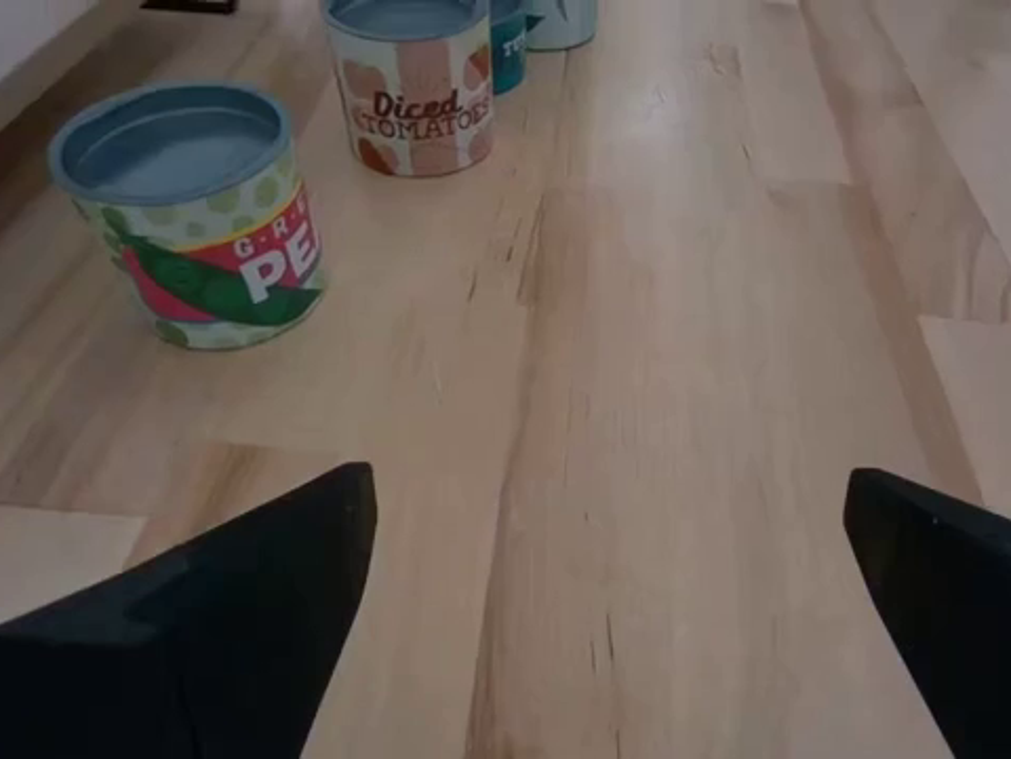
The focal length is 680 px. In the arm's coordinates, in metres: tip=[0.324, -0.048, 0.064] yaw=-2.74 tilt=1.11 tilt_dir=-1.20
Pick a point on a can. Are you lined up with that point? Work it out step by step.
Can: pixel (173, 169)
Spot straight below the gripper: (589, 678)
Gap right in the image ≈ -0.128 m
Gap up in the image ≈ 0.127 m
Image right, in the arm's axes = (cos(yaw), sin(yaw)) = (cos(-2.74), sin(-2.74)) = (-0.920, -0.391)
Image up, in the arm's axes = (-sin(yaw), cos(yaw)) = (0.391, -0.920)
Move = gap right × image right + gap up × image up = -0.128 × (-0.920, -0.391) + 0.127 × (0.391, -0.920) = (0.167, -0.067) m
Target = tip + move = (0.324, -0.048) + (0.167, -0.067) = (0.491, -0.115) m
Length of the move = √(0.167² + (-0.067)²) = 0.180 m
Lined up (within 0.02 m)? 0.180 ≥ 0.02, so no
